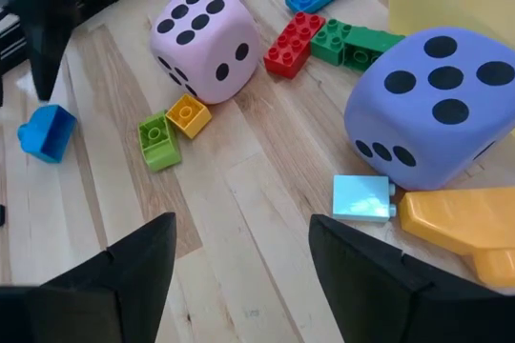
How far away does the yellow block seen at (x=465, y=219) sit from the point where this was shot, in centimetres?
19.1 centimetres.
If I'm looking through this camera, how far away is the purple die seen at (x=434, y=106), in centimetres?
17.6 centimetres.
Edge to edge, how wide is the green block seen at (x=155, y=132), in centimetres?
3.6 centimetres.
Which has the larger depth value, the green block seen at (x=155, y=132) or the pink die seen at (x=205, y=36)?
The green block.
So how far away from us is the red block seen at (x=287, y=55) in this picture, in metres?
0.299 metres.
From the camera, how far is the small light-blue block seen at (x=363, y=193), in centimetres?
23.1 centimetres.
